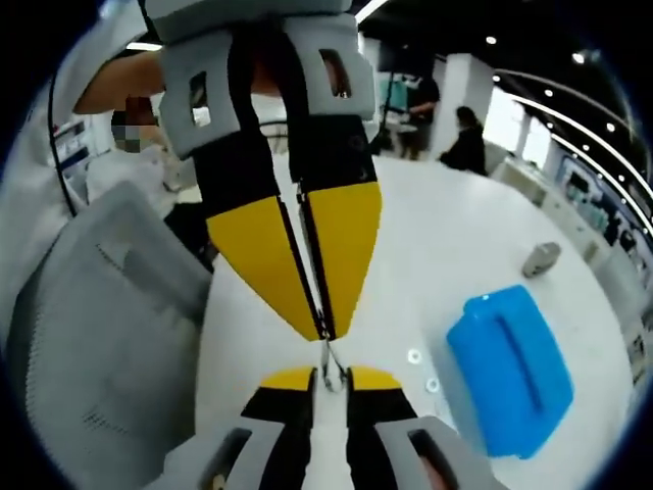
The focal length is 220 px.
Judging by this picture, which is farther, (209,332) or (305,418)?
(209,332)

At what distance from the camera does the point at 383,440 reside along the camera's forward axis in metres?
0.04

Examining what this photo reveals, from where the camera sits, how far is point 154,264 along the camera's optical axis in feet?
0.55

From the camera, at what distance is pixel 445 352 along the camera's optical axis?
18.4 centimetres

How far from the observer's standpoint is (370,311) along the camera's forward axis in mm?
218

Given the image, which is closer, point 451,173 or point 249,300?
point 249,300

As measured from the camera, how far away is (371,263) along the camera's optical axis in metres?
0.27

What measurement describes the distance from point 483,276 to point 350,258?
31.3 centimetres

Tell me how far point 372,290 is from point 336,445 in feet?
0.54

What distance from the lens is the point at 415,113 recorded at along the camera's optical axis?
1746 millimetres

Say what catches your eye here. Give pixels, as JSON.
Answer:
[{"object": "thin metal tweezers", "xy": [329, 365]}, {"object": "grey block", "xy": [541, 258]}, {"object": "blue container", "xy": [510, 368]}]

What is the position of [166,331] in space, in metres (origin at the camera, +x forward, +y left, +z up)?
(0.164, 0.164, -0.072)

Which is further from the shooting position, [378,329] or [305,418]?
[378,329]

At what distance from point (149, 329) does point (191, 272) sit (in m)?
0.08

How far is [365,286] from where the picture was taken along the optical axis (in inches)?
9.52

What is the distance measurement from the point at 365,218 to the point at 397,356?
0.17 metres

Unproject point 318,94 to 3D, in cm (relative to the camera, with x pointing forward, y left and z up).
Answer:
(4.8, 0.3, 4.6)

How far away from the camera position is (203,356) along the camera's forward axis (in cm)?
16.1
